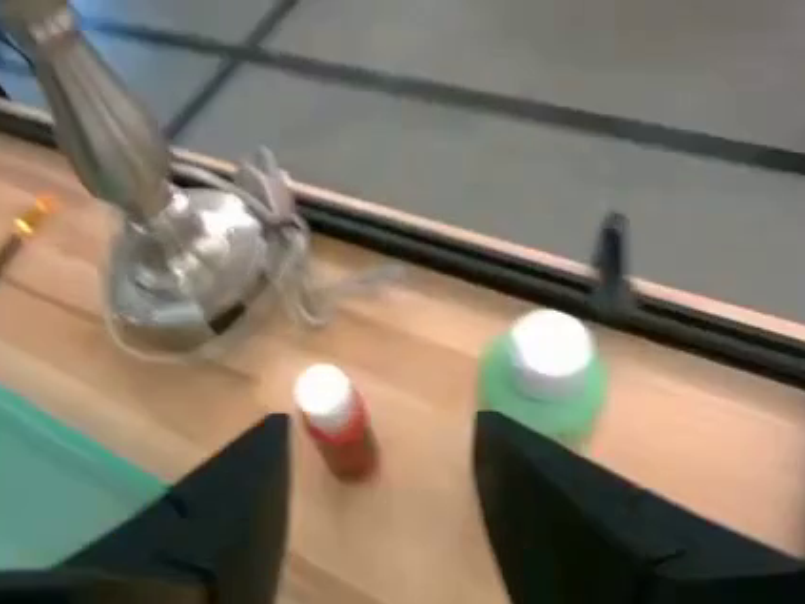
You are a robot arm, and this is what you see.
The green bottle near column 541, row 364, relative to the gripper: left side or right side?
right
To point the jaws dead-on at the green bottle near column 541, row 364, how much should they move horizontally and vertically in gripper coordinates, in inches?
2.5 inches right, 1.2 inches down
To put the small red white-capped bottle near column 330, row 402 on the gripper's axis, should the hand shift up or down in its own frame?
down
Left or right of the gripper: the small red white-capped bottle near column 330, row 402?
left
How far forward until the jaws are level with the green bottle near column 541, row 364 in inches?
4.3 inches
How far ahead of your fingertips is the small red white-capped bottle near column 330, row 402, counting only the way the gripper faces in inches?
6.8 inches
